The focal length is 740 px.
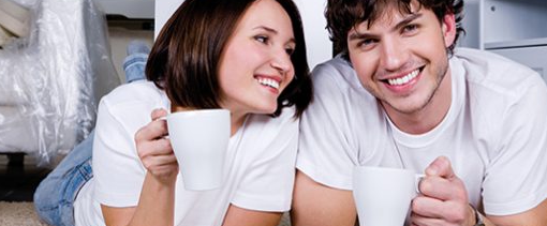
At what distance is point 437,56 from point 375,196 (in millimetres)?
351

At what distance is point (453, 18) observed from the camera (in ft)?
3.42

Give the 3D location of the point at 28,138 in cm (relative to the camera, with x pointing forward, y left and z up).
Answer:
(209, 70, -7)

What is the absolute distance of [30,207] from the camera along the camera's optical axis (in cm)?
190

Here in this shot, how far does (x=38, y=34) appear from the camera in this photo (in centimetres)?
212

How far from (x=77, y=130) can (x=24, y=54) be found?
0.27m

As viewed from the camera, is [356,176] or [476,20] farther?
[476,20]

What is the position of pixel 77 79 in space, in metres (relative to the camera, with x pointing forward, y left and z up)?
(2.12, 0.56, 0.10)

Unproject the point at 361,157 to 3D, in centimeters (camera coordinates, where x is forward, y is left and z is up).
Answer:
(106, -13, -6)

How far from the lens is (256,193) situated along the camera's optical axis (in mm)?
1025

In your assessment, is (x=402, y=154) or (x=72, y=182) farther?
(x=72, y=182)

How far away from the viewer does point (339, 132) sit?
41.1 inches

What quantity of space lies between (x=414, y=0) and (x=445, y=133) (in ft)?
0.63

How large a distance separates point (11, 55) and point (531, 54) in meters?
1.40

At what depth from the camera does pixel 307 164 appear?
104 cm

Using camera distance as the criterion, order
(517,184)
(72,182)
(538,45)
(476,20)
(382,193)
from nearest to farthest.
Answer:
1. (382,193)
2. (517,184)
3. (72,182)
4. (538,45)
5. (476,20)

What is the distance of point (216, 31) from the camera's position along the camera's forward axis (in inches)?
37.8

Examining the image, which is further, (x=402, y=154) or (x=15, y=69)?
(x=15, y=69)

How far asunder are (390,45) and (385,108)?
0.47 ft

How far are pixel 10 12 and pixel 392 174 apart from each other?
1.90m

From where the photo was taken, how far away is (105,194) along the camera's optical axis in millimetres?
993

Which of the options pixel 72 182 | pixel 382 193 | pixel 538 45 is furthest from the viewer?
pixel 538 45

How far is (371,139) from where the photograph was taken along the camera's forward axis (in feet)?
3.46
